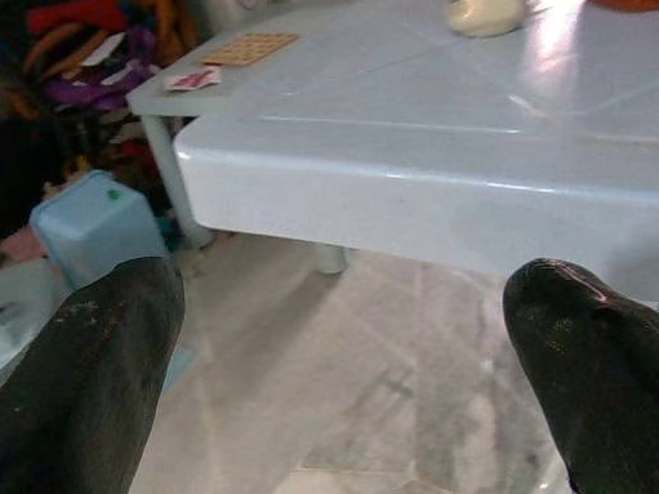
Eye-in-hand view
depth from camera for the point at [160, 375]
About 92 millimetres from the camera.
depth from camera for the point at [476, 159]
About 198 millimetres from the camera.
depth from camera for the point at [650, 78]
About 227 millimetres from the camera.
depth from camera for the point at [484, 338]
About 1066 millimetres from the camera.
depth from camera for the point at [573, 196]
About 177 millimetres from the camera.
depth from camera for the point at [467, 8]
About 293 millimetres from the camera.
